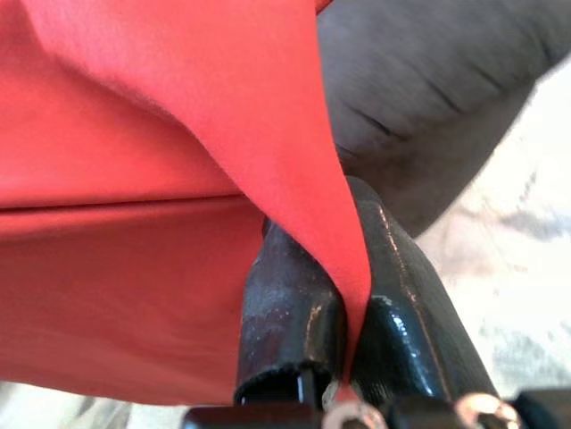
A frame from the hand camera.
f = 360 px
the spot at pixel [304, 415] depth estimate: 5.1 cm
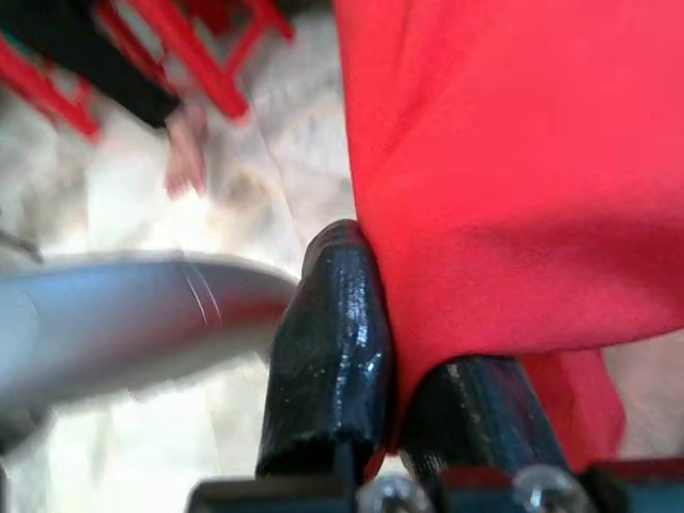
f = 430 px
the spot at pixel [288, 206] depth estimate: 99.7 cm
